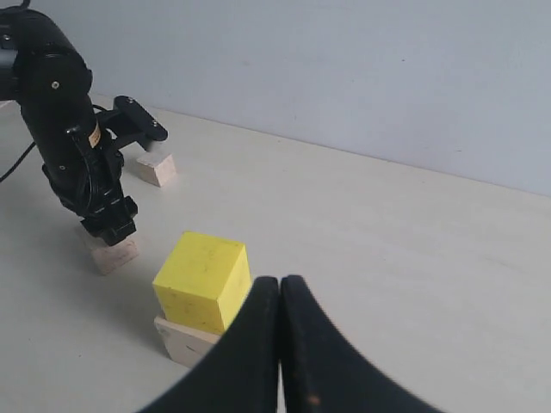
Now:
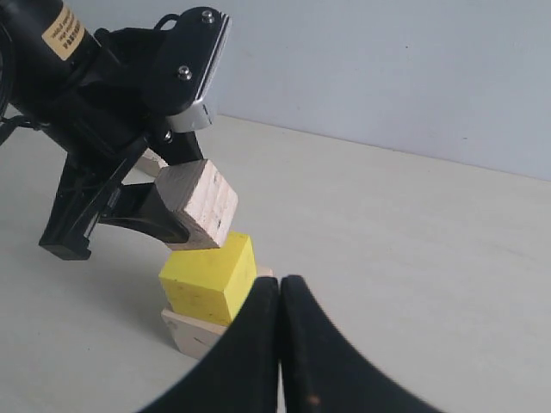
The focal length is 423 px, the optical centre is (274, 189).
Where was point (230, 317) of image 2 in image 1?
[223, 326]
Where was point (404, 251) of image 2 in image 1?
[398, 262]
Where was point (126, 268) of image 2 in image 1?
[119, 275]
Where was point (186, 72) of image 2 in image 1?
moved
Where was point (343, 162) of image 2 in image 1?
[339, 172]
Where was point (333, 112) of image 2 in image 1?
[330, 122]
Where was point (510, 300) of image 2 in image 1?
[504, 313]
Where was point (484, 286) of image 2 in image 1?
[478, 299]
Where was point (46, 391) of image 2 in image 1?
[36, 399]
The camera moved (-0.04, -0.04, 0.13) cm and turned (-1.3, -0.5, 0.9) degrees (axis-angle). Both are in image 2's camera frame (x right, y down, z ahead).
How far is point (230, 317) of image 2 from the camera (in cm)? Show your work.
Match in image 1: (223, 326)
Lens distortion: small
Without the rotation = (223, 326) rotated by (1.3, 0.5, -0.9) degrees = (229, 316)
Shift in x = 229 - 230 = -1 px, too small to triangulate
Depth ≈ 36.2 cm
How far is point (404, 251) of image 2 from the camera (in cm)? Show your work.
Match in image 1: (398, 262)
Lens distortion: small
Without the rotation = (398, 262) rotated by (1.3, 0.5, -0.9) degrees = (403, 250)
Shift in x = 403 - 404 = -1 px, too small to triangulate
Depth ≈ 52.4 cm
